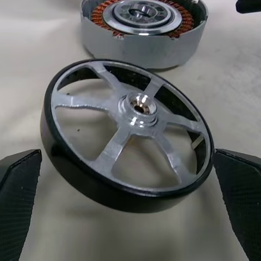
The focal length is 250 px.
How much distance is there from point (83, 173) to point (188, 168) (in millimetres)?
61

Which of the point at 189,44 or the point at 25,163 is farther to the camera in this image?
the point at 189,44

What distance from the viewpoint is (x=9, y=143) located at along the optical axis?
12.4 cm

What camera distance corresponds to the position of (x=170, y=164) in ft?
0.344

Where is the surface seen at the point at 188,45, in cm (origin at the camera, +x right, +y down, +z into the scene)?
(3.9, -5.8, 17.6)

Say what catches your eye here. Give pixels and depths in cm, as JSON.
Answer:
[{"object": "spoked rotor", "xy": [126, 132], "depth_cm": 10.5}, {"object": "motor housing", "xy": [142, 29], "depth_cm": 17.3}]

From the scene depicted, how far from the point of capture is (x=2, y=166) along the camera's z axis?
0.073 metres

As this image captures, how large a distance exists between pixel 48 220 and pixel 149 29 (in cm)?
13.7

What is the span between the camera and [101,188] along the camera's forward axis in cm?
9.0

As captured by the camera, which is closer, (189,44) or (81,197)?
(81,197)

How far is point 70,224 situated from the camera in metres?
0.102

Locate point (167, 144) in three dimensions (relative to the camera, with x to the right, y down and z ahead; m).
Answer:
(0.016, 0.006, 0.109)

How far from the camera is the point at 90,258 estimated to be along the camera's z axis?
9.5 cm

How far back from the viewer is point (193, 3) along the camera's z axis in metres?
0.199

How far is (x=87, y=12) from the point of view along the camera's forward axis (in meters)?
0.187

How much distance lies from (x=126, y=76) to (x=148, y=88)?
0.052ft

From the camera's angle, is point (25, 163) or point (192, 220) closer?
point (25, 163)

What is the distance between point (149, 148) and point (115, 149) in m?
0.040
